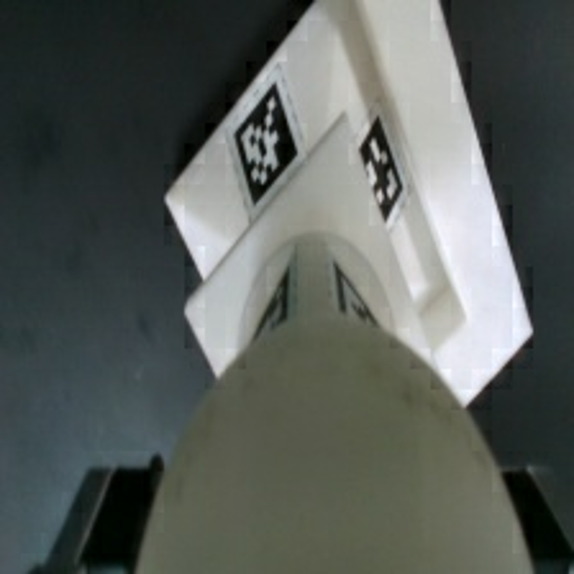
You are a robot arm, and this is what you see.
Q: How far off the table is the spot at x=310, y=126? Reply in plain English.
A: It's 2.3cm up.
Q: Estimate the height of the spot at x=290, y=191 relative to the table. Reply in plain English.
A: It's 6.4cm up.
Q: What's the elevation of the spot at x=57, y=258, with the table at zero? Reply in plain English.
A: It's 0.0cm up.
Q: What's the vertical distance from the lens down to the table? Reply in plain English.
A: It's 17.2cm up.
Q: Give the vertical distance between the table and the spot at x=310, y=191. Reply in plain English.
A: Its height is 6.4cm.
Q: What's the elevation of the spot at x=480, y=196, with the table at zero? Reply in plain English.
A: Its height is 2.9cm.
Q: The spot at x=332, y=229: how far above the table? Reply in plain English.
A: It's 6.4cm up.
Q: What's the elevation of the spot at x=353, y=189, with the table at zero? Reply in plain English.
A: Its height is 6.4cm.
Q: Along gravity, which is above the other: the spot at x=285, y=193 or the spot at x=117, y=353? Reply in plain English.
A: It's the spot at x=285, y=193.
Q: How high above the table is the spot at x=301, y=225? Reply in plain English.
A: Its height is 6.4cm.
